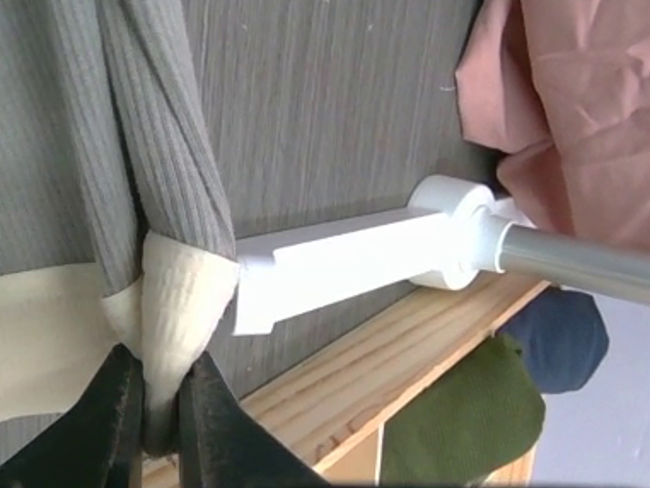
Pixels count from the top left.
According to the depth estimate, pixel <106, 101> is 5in from the camera.
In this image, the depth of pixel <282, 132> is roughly 11in.
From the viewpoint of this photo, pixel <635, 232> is 15in away.
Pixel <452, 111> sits 16in from the camera.
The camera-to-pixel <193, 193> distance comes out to 5in.
